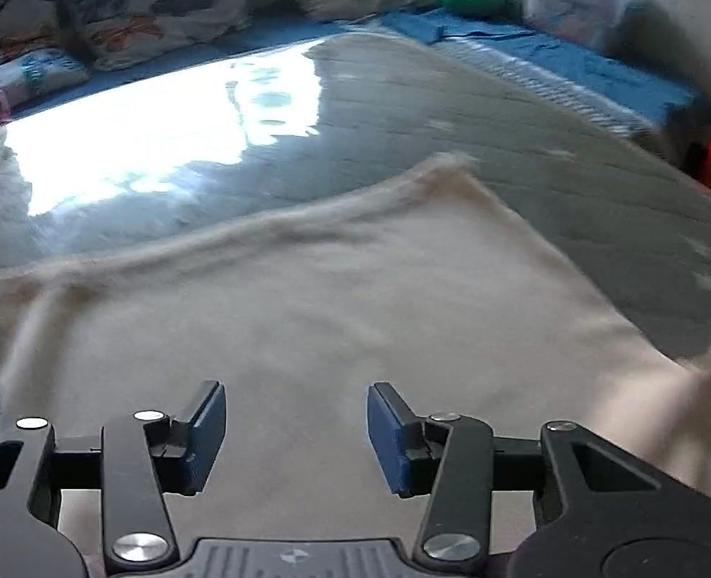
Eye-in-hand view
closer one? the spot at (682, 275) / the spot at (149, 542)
The spot at (149, 542)
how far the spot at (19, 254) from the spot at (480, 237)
26.3 cm
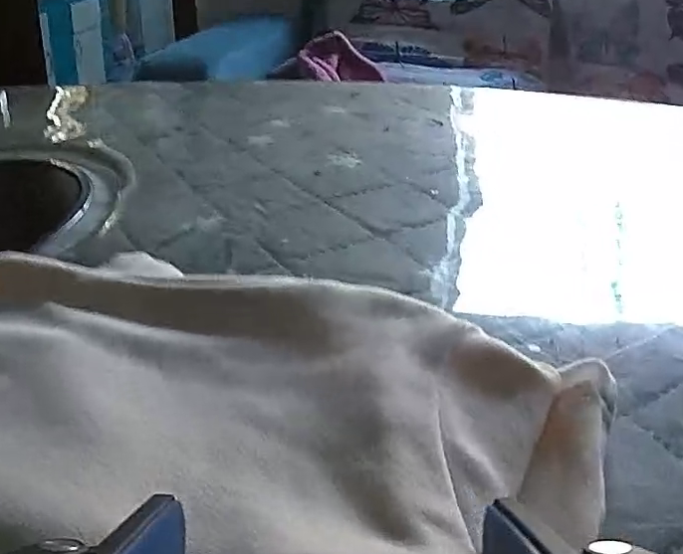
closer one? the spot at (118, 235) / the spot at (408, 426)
The spot at (408, 426)
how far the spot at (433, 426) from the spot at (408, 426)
0.7 cm
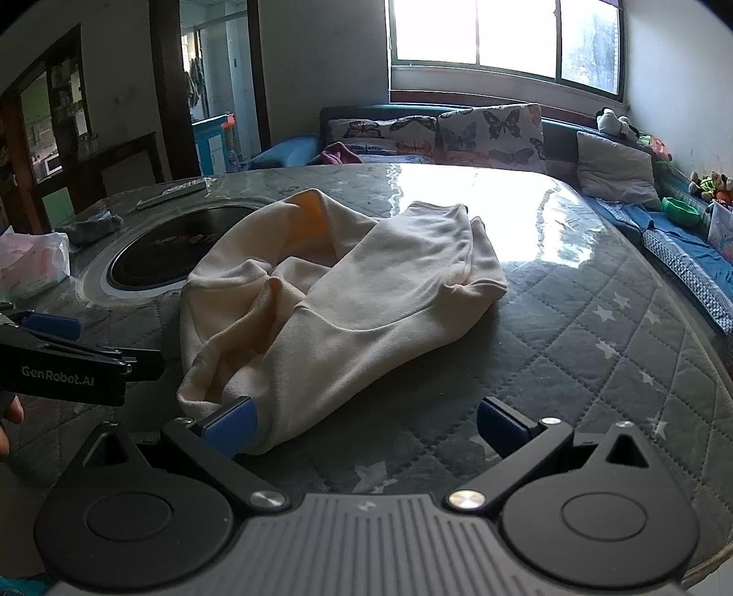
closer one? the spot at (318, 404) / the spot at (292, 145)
The spot at (318, 404)
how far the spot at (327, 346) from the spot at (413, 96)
233.8 cm
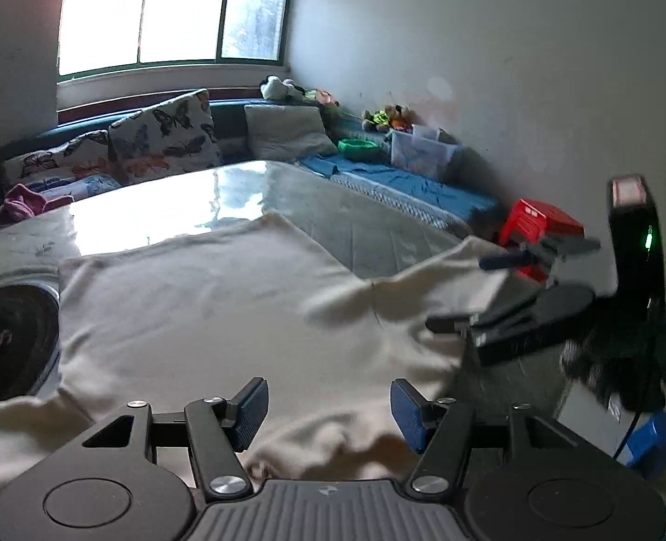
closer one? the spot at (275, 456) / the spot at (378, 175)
The spot at (275, 456)
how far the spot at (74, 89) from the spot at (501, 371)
277.6 cm
